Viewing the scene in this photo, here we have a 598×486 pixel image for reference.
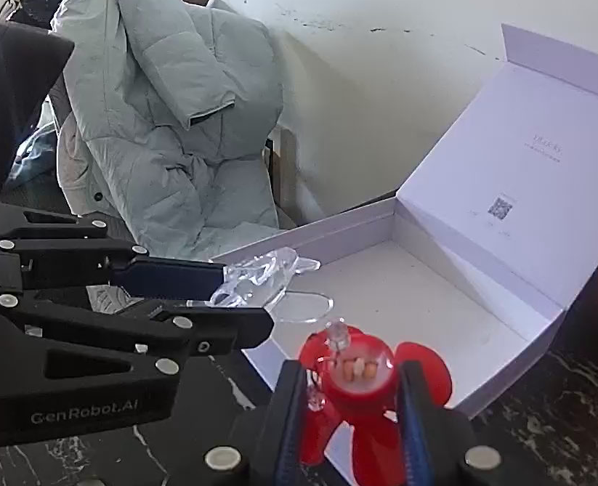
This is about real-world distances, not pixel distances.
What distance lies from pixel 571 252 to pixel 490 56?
374mm

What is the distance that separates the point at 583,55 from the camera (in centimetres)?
36.5

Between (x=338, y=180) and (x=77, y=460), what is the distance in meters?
0.787

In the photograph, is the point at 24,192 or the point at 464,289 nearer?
the point at 464,289

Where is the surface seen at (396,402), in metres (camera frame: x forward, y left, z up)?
(0.108, -0.024, -0.041)

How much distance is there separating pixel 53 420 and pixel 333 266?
1.262 ft

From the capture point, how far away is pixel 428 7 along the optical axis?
0.631 m

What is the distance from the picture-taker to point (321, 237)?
0.448 m

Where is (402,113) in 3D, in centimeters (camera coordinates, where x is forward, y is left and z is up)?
(75.9, -18.0, 23.2)

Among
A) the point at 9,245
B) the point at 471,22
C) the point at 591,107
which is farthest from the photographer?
the point at 471,22

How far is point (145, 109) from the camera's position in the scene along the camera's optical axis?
0.816 meters

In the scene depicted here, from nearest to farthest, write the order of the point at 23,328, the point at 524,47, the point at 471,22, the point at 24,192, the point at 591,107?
1. the point at 23,328
2. the point at 591,107
3. the point at 524,47
4. the point at 471,22
5. the point at 24,192

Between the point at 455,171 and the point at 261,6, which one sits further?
the point at 261,6

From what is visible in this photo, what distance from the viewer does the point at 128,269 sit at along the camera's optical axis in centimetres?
18.2

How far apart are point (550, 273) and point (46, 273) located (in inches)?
14.69

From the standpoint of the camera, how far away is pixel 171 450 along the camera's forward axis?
29.3 centimetres

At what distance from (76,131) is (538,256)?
791mm

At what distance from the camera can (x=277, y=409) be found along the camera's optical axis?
0.313ft

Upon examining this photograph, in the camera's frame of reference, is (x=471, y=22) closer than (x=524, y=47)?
No

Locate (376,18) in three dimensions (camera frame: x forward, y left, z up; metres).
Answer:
(0.723, -0.129, 0.405)

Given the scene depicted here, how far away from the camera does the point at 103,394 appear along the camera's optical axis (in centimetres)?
10.9

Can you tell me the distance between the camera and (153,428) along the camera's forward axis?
0.308 meters

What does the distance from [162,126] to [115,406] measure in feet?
2.678
